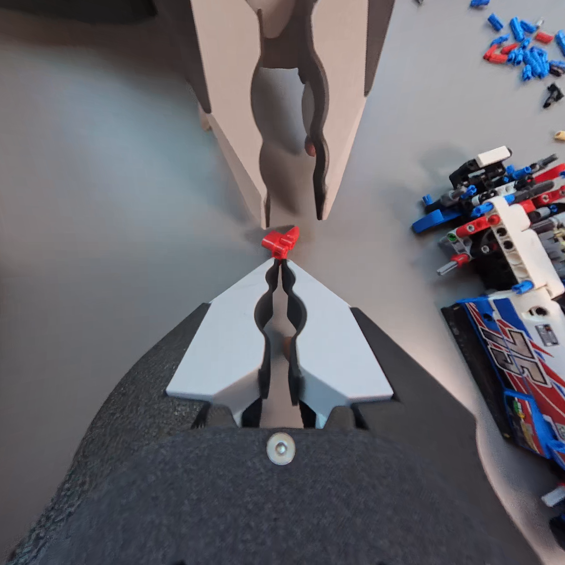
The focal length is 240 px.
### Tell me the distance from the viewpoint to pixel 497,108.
205mm

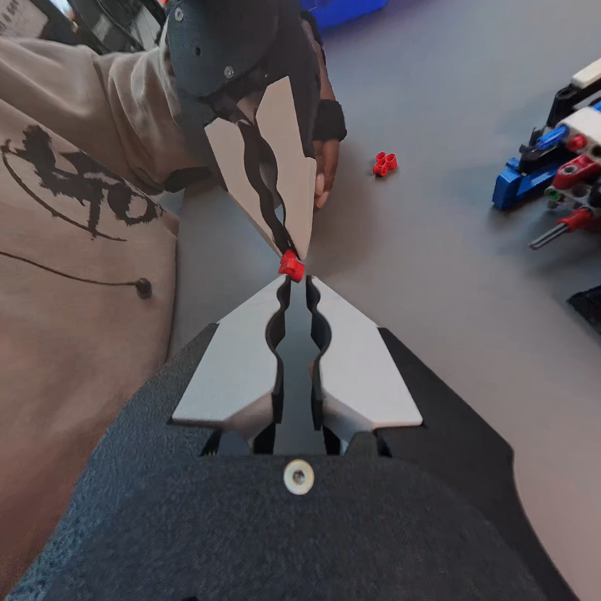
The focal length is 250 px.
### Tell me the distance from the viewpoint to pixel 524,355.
118mm

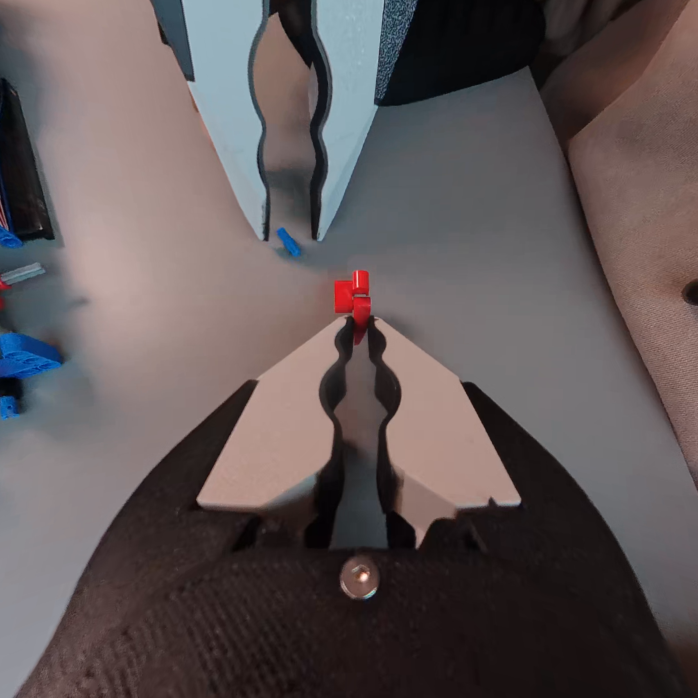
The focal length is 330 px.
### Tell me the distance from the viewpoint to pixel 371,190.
195mm

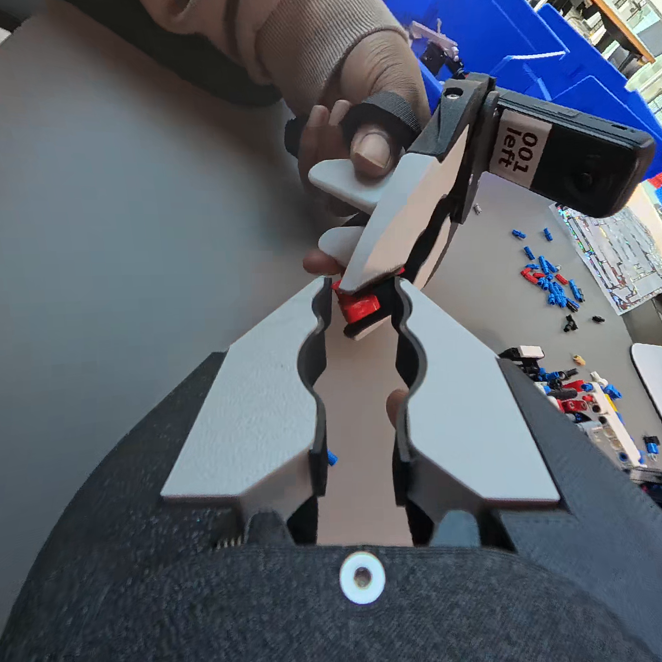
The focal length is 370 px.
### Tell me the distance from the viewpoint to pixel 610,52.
3024mm

